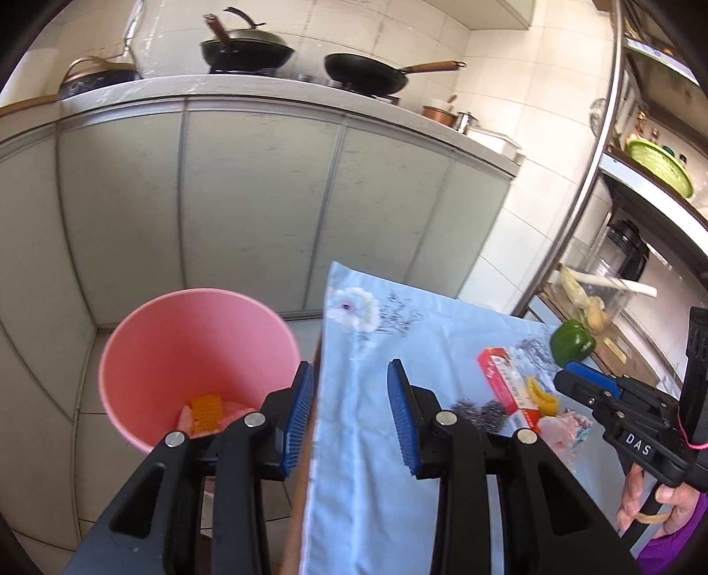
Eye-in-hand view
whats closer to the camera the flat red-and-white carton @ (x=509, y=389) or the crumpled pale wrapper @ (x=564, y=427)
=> the crumpled pale wrapper
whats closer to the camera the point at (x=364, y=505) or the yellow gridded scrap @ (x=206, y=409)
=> the point at (x=364, y=505)
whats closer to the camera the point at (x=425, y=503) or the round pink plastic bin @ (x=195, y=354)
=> the point at (x=425, y=503)
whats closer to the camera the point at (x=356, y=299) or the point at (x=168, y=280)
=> the point at (x=356, y=299)
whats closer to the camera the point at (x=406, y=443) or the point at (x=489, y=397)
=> the point at (x=406, y=443)
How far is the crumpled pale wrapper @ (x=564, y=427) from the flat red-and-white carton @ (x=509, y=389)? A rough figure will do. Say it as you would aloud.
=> nine centimetres
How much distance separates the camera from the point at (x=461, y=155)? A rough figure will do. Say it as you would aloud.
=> seventy-seven centimetres
